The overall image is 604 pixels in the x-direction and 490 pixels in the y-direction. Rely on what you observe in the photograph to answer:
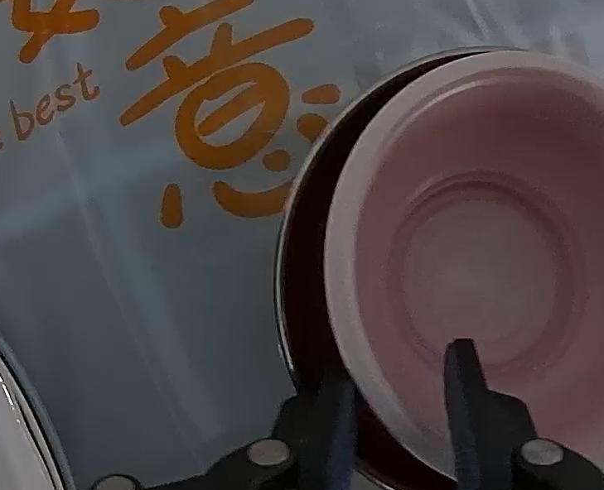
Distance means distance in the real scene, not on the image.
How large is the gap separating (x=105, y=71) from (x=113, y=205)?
0.172ft

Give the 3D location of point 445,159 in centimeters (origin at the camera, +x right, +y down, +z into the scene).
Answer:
(4.3, -2.6, 14.8)

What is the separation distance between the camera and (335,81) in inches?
7.20

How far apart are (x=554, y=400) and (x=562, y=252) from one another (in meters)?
0.051

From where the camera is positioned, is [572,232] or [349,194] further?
[572,232]

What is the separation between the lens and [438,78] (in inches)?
4.59

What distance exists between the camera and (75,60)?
7.05 inches

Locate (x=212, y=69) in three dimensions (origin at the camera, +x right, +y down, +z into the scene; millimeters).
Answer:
(-35, -64, 181)

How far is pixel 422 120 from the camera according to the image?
12.3cm

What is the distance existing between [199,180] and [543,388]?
13.7 cm

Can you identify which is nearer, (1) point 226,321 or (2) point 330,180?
(2) point 330,180

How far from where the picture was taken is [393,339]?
0.503 feet

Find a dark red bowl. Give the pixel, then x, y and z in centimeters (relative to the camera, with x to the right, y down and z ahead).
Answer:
(310, 250), at (0.2, 0.1, 12.3)

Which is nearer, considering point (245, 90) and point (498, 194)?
point (498, 194)

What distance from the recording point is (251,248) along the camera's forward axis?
17.8cm

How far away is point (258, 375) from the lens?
176 mm

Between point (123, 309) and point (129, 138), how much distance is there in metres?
0.061

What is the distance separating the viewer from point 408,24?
18.6cm
